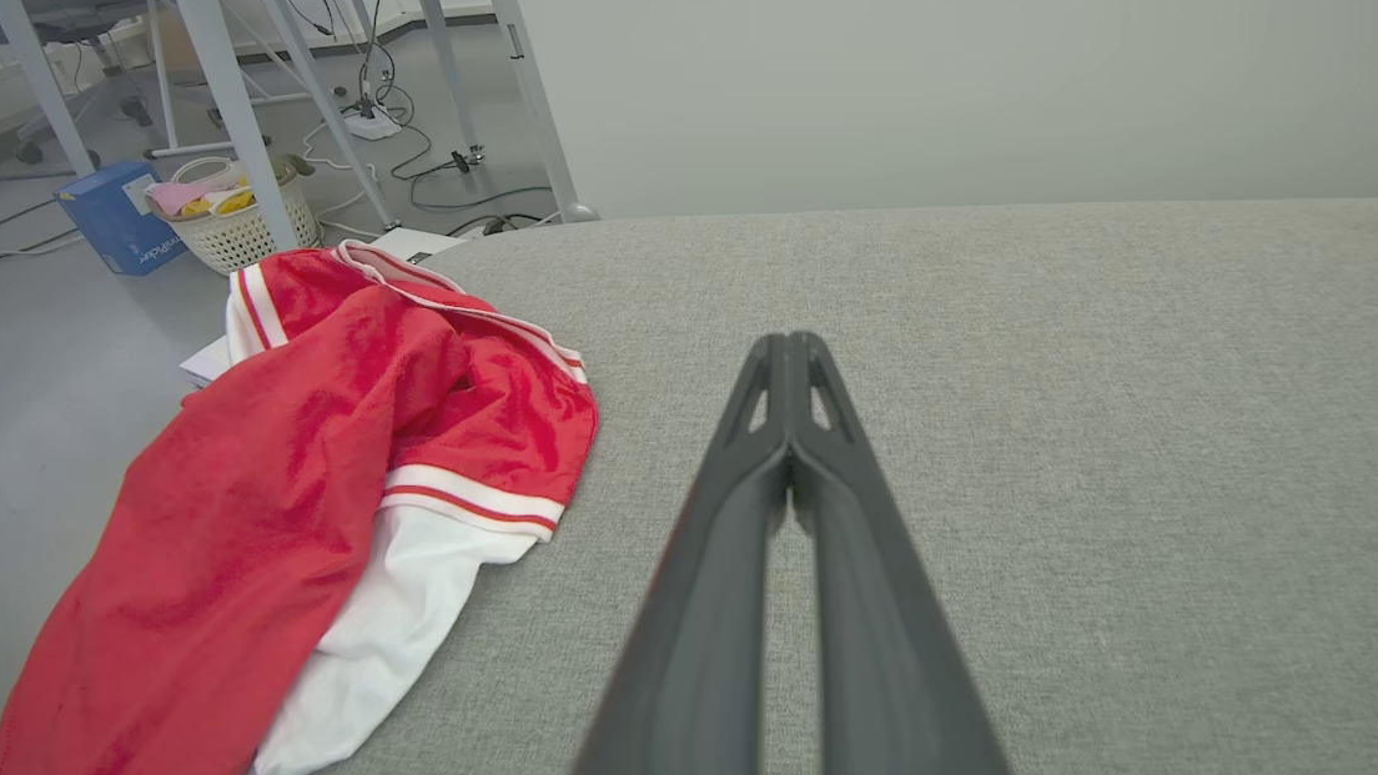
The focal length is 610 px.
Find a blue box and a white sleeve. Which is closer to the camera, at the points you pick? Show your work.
Blue box: pixel (135, 240), depth ~ 120.0 cm
White sleeve: pixel (430, 548), depth ~ 23.4 cm
Depths: 23.4 < 120.0
Closer to the camera: white sleeve
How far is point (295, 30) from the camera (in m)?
1.08
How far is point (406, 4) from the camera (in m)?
2.71
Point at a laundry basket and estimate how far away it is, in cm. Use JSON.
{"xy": [224, 236], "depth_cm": 112.4}
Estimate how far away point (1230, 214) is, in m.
0.42
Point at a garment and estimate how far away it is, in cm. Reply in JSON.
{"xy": [401, 389], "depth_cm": 26.0}
